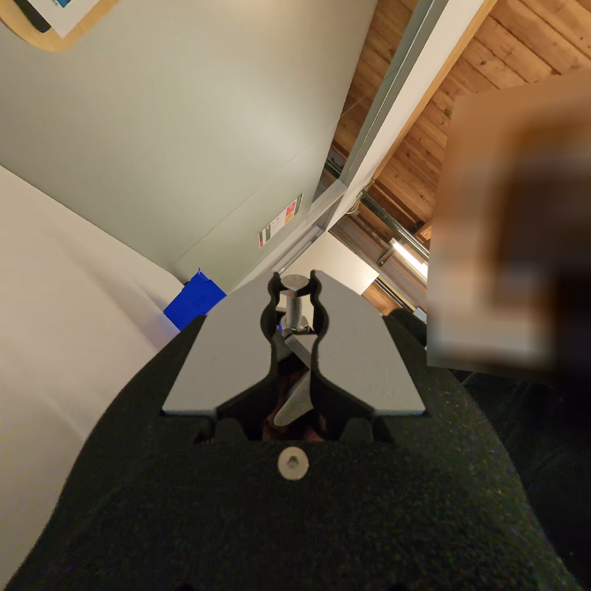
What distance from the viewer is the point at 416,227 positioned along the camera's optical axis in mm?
3623

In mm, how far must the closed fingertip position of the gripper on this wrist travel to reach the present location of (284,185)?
1344

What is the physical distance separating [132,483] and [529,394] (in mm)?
336

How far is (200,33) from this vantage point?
48.4cm

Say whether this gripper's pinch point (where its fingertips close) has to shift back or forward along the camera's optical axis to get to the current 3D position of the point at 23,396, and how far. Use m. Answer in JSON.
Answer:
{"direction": "back", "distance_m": 0.025}

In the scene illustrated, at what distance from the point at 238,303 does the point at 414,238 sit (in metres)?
3.399

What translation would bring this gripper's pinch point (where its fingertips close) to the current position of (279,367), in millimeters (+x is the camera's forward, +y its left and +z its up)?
(66, 13, -71)

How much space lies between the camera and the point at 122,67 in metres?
0.429

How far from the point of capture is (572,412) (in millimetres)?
210

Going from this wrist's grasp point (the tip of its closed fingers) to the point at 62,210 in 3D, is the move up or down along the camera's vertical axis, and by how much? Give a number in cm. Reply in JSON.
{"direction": "up", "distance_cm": 15.3}

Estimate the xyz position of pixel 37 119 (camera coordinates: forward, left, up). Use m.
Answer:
(0.395, 0.411, 0.280)

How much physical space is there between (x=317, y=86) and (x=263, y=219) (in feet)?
2.333

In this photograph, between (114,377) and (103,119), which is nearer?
(114,377)

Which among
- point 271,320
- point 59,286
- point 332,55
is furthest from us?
point 332,55

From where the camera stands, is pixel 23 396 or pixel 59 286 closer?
pixel 23 396

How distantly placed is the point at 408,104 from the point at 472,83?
2.368 feet

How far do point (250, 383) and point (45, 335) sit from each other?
180 millimetres

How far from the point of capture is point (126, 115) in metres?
0.492

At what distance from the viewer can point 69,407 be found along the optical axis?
0.134 meters

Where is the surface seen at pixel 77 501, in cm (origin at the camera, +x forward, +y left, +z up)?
(4.7, 4.2, -3.9)

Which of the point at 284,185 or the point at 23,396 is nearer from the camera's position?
the point at 23,396

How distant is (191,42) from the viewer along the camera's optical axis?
0.484 m

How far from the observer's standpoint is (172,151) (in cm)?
63.6

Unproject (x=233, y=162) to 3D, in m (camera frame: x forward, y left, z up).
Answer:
(0.866, 0.216, 0.464)

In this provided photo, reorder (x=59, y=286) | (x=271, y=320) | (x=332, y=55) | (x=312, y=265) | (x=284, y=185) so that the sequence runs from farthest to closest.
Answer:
(x=312, y=265)
(x=284, y=185)
(x=332, y=55)
(x=59, y=286)
(x=271, y=320)

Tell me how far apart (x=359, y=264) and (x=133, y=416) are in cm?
332.5

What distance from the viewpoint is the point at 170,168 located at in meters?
0.673
